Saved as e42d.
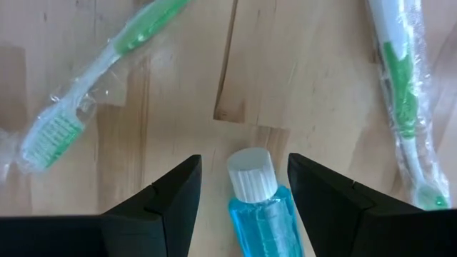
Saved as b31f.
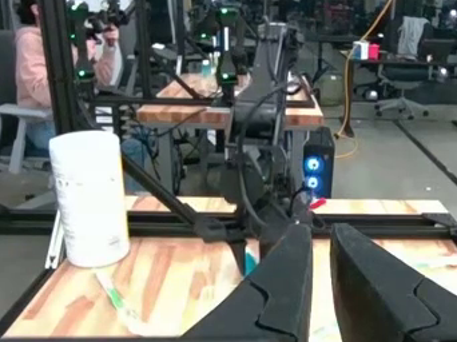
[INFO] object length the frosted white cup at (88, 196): 22.6 cm
